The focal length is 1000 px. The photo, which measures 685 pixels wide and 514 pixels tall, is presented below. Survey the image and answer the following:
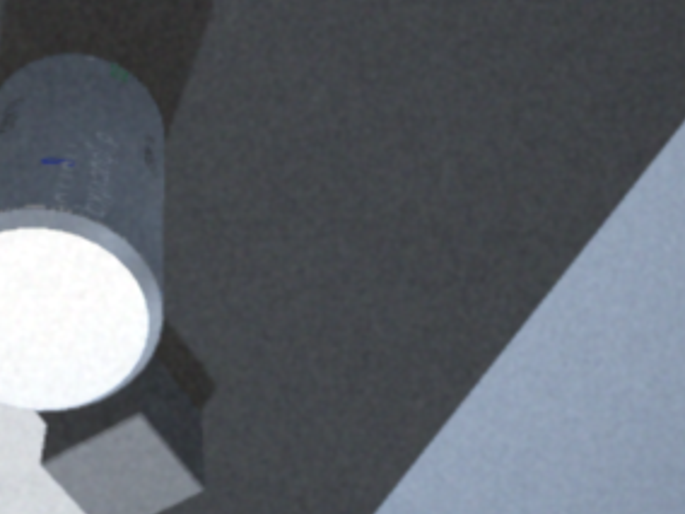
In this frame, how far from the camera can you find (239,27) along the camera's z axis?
0.35m

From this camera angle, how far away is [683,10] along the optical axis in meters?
0.38

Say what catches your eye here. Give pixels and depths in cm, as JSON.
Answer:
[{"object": "cube", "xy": [126, 450], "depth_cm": 38.8}, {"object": "can", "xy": [51, 240], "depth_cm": 25.0}]

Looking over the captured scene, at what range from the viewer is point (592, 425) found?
157.3 centimetres

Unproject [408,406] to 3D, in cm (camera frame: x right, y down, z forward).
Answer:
(2.8, 6.5, 45.9)

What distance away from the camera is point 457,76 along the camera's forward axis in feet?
1.24

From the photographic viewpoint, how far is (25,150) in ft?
0.91

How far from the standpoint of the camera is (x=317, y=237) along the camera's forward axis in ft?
1.33

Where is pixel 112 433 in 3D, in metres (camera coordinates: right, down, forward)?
(-0.088, 0.067, 0.383)

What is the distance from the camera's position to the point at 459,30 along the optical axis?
36.7cm

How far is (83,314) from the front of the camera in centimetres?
26.3
